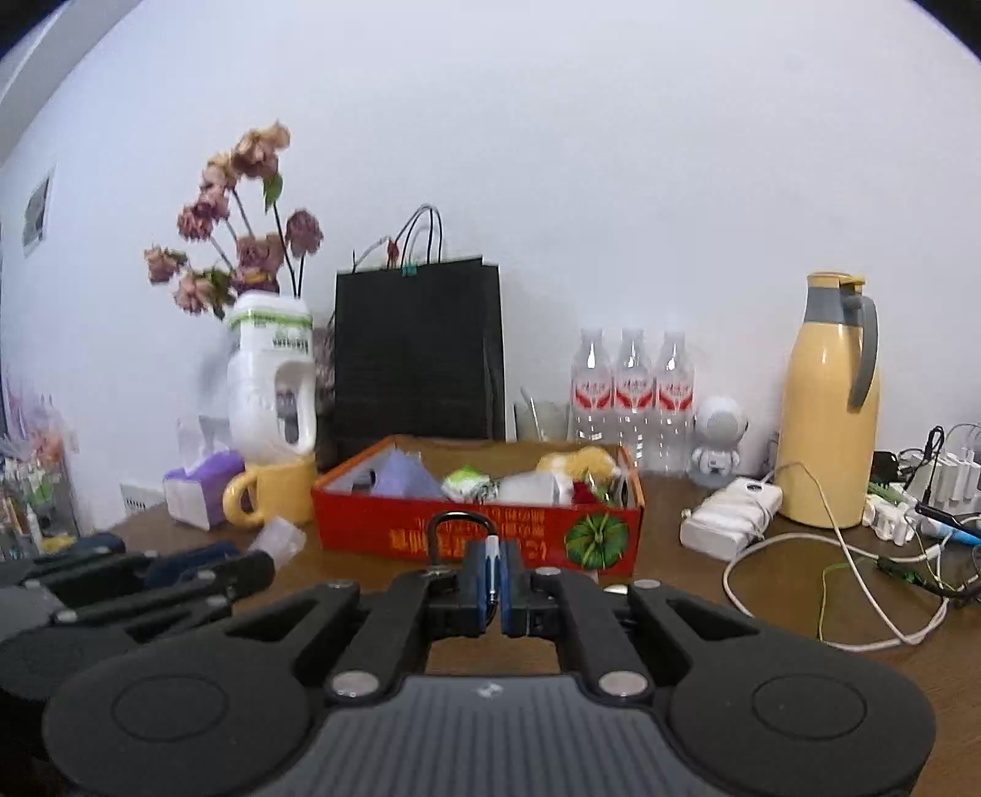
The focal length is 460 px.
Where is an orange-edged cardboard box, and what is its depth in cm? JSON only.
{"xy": [594, 535], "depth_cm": 39.7}
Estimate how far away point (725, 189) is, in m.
0.576
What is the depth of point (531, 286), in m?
0.697
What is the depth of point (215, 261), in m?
0.810
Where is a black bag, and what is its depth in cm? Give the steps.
Pixel: (420, 347)
Opposite edges: (407, 273), (426, 435)
Apparent size = √((426 - 407)² + (435 - 273)²) = 163 px
Actual size ≈ 24.5 cm
Distance = focal length · actual size / apparent size = 460 · 24.5 / 163 = 69.1 cm
